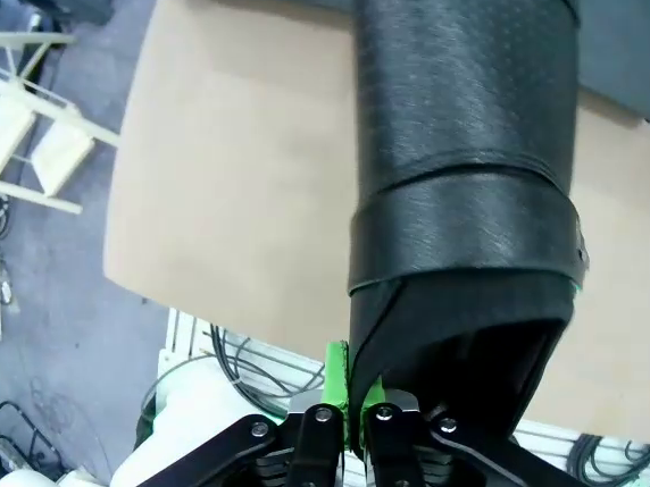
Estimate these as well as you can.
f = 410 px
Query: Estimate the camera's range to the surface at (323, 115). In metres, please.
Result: Roughly 0.361 metres from the viewpoint.
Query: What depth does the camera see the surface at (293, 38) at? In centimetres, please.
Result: 35.6 centimetres, roughly.
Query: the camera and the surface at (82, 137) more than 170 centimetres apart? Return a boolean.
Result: false
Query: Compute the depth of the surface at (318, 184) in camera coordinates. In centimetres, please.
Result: Looks like 37.1 centimetres.
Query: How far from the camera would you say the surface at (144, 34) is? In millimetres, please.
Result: Depth: 1305 millimetres.
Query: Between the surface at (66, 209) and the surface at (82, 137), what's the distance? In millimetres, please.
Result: The distance is about 363 millimetres.
